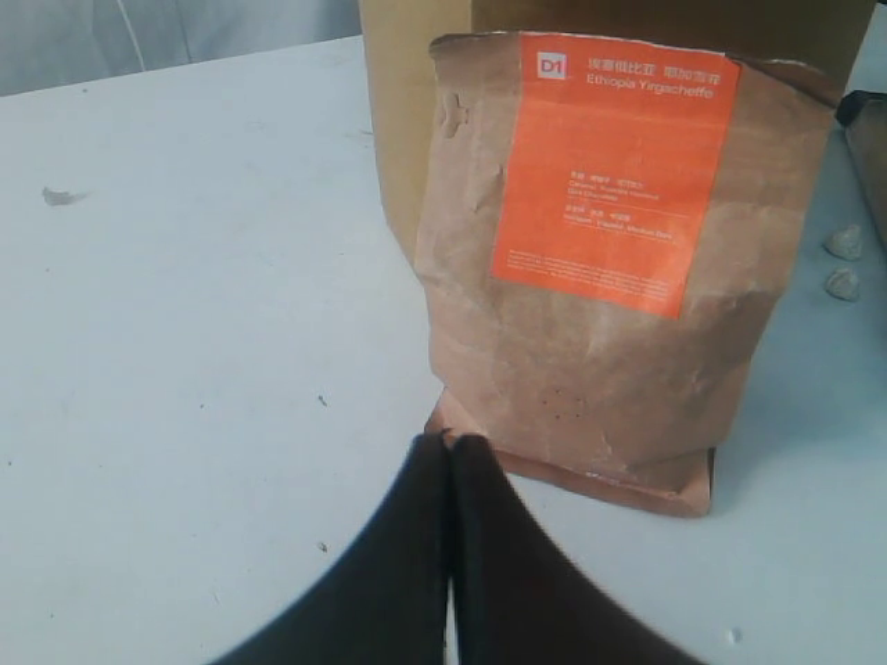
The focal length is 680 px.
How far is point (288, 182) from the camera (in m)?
0.524
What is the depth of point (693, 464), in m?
0.283
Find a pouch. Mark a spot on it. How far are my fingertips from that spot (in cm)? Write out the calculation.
Where the fingertips would meet: at (450, 483), depth ≈ 12.0 cm
Pouch: at (610, 277), depth ≈ 24.8 cm
Forward = object depth - fingertip depth = 24.8 - 12.0 = 12.8 cm
Right of the fingertips ≈ 6.0 cm
Down from the fingertips ≈ -4.1 cm
Distance = √(forward² + right² + down²) = √(12.8² + 6.0² + (-4.1)²) = 14.7 cm
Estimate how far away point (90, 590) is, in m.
0.269
